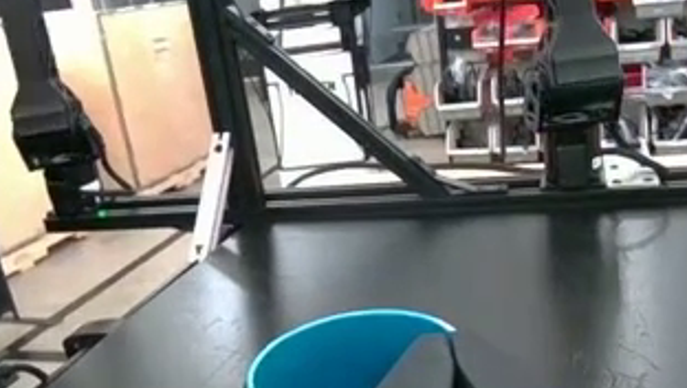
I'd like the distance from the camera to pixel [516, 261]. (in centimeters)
Approximately 60.5 cm

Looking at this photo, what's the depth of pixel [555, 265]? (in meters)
Approximately 0.587 m

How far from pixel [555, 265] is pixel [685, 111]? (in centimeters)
Approximately 197.2 cm

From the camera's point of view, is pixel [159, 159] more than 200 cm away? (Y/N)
Y

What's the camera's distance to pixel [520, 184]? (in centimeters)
Approximately 76.2 cm

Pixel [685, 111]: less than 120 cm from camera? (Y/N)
N

